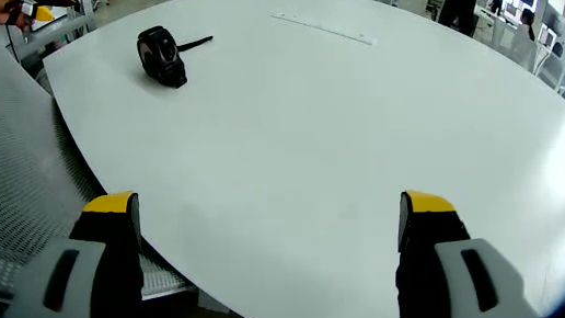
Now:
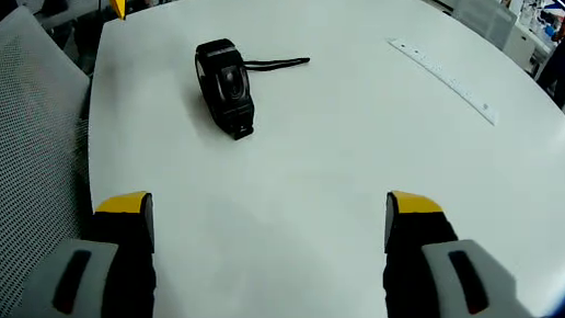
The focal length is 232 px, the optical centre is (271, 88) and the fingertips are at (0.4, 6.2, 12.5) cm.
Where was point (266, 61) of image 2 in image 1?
[181, 45]
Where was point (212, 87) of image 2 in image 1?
[156, 54]
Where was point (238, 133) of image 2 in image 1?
[178, 82]
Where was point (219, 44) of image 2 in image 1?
[155, 28]
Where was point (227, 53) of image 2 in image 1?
[161, 31]
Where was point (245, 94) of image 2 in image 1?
[177, 57]
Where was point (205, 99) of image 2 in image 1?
[147, 72]
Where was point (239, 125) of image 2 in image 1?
[178, 76]
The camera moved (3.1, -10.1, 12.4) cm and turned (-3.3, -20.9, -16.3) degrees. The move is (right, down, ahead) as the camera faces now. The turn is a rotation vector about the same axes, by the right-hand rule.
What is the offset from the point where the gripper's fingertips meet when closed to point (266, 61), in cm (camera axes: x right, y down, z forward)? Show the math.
Same point in image 1: (181, 45)
Lens distortion: too large to triangulate
Estimated depth: about 35.6 cm
Right of the camera: about -0.7 cm
Down from the camera: about -4.0 cm
From the fingertips = (right, down, depth) - fingertips = (-0.7, -4.0, 35.6) - (0.4, 6.2, 12.5) = (-1.1, -10.2, 23.1) cm
Would the fingertips close on that exact spot? no
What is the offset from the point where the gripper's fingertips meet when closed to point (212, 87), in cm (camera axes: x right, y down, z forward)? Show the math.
Same point in image 1: (156, 54)
Lens distortion: too large to triangulate
Estimated depth: about 23.1 cm
Right of the camera = (x - centre x) * depth / focal length = (212 - 271) * 23.1 / 232 = -5.9 cm
Down from the camera = (y - centre y) * depth / focal length = (87 - 88) * 23.1 / 232 = -0.1 cm
From the fingertips = (right, down, depth) - fingertips = (-5.9, -0.1, 23.1) - (0.4, 6.2, 12.5) = (-6.3, -6.3, 10.6) cm
Would the fingertips close on that exact spot? no
